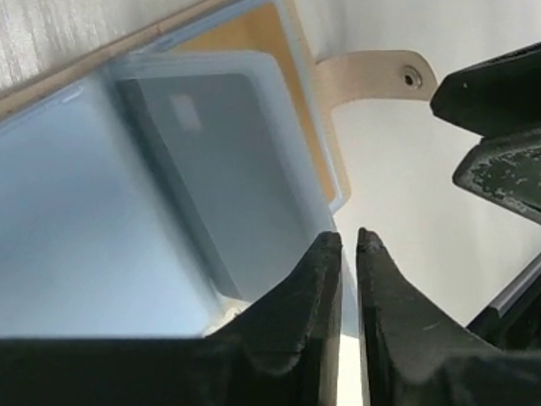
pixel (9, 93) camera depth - 0.156 m.
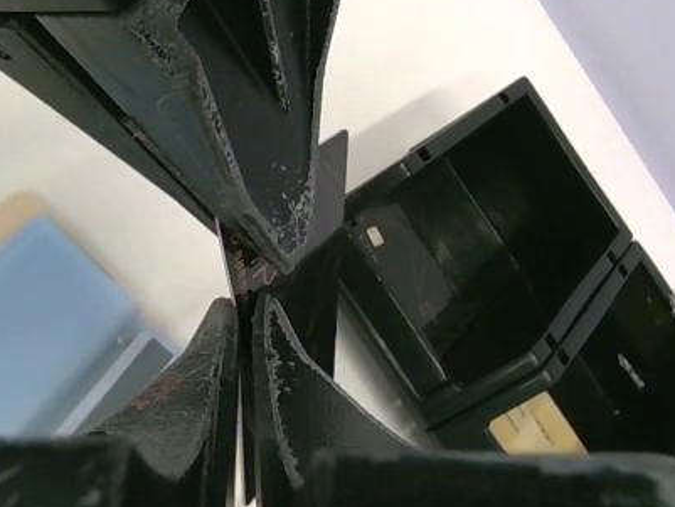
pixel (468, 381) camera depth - 0.343 m.
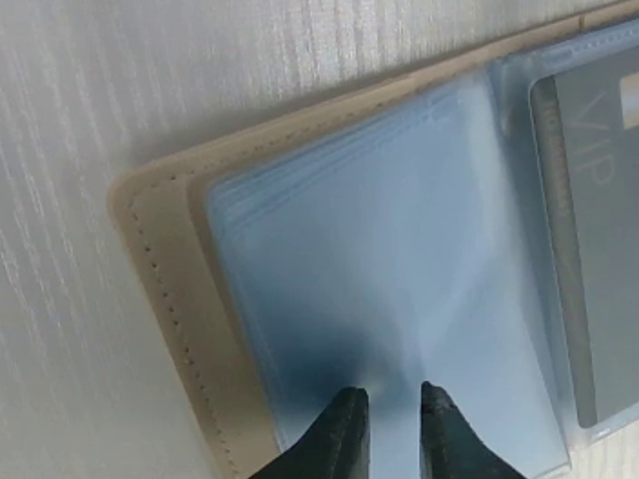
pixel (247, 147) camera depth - 0.129 m.
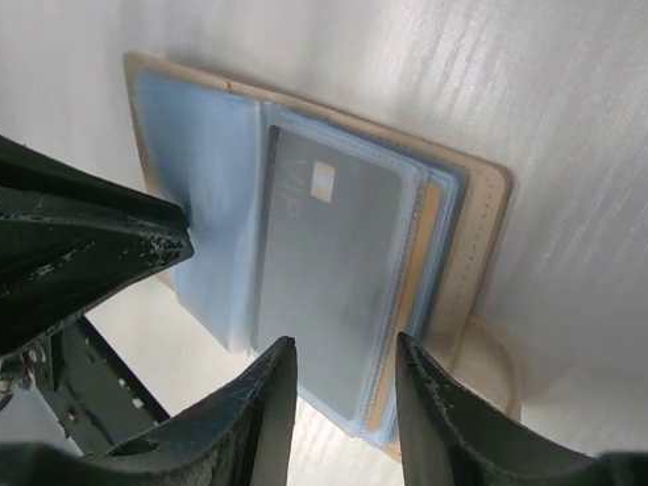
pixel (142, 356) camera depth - 0.295 m.
